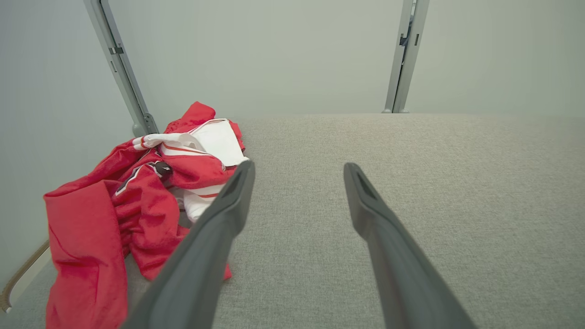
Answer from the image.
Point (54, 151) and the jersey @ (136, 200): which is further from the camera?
point (54, 151)

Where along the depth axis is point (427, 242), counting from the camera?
around 22.8 cm

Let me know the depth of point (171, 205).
around 21.1 cm

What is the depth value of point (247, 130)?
around 45.3 cm

